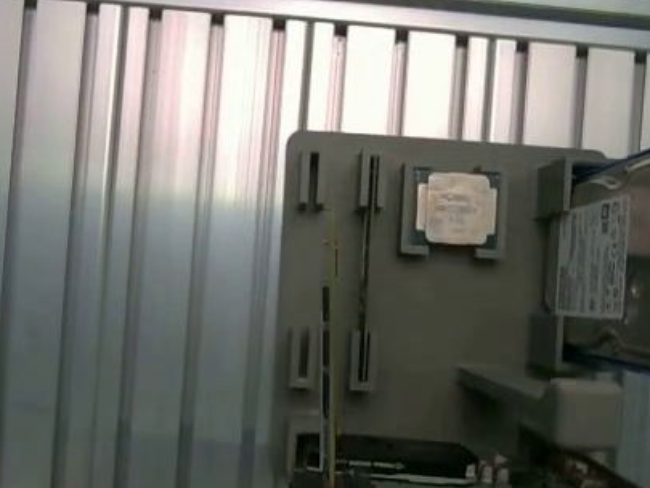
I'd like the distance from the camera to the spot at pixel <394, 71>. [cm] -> roughly 42.3 centimetres
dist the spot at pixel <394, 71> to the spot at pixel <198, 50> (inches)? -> roughly 5.0 inches
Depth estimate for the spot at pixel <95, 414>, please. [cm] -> roughly 38.7 centimetres
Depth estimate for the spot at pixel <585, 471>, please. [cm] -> roughly 34.0 centimetres
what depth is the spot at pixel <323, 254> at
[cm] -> roughly 39.9 centimetres
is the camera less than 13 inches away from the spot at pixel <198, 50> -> no
